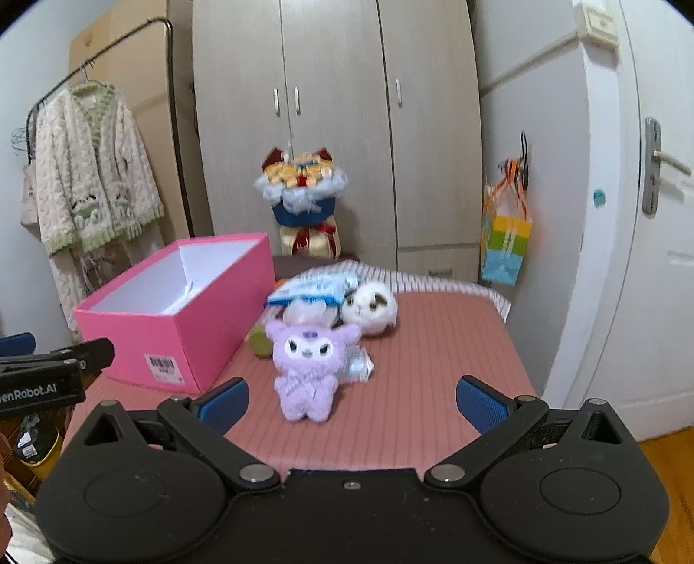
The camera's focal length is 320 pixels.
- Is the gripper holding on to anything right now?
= No, its jaws are open and empty.
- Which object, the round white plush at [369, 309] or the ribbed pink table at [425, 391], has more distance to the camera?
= round white plush
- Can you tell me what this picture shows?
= A robot gripper faces a pink-covered table holding an open pink box and some plush toys, with tall cabinets, a clothes rack and a white door around it.
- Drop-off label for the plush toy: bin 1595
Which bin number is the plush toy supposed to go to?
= The plush toy should go to bin 1595.
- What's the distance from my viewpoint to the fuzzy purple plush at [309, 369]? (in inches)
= 12.0
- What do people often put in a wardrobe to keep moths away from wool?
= Cedar blocks or mothballs
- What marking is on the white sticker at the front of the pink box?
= A black barcode
